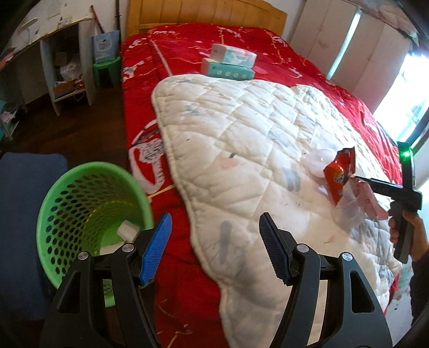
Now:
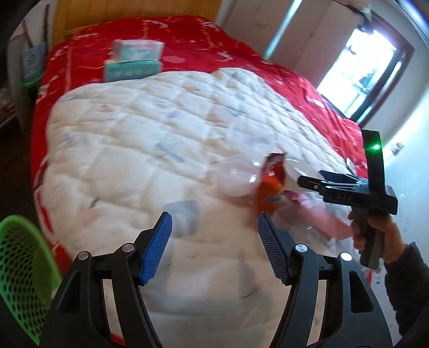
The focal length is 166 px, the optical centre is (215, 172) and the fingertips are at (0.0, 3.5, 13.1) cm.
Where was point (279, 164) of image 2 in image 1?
[344, 155]
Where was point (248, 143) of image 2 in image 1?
[324, 147]
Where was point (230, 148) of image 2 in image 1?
[312, 147]
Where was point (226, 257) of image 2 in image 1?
[315, 212]
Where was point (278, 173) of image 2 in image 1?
[342, 161]
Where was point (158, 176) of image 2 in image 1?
[275, 150]
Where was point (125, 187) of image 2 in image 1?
[257, 150]
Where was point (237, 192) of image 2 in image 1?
[319, 174]
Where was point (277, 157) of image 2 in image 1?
[343, 151]
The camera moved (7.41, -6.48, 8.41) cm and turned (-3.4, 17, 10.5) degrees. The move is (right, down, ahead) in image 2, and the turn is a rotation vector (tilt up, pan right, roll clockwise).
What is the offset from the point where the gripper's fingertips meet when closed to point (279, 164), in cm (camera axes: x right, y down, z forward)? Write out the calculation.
Match in image 1: (344, 155)
Lens distortion: too large to triangulate
Estimated depth: about 17.4 cm
Right of the camera: about 7.1 cm
Down from the camera: about -0.9 cm
From the fingertips = (right, down, depth) - fingertips = (7.1, -0.9, 17.4) - (0.0, 3.5, 13.1) = (7.1, -4.4, 4.3) cm
Between the fingers? no
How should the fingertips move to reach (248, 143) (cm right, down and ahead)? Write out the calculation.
Match in image 1: (324, 147)
Lens distortion: too large to triangulate
Estimated depth: about 30.4 cm
Right of the camera: about 6.3 cm
Down from the camera: about -5.5 cm
From the fingertips = (right, down, depth) - fingertips = (6.3, -5.5, 30.4) - (0.0, 3.5, 13.1) = (6.3, -9.0, 17.3) cm
Between the fingers? no
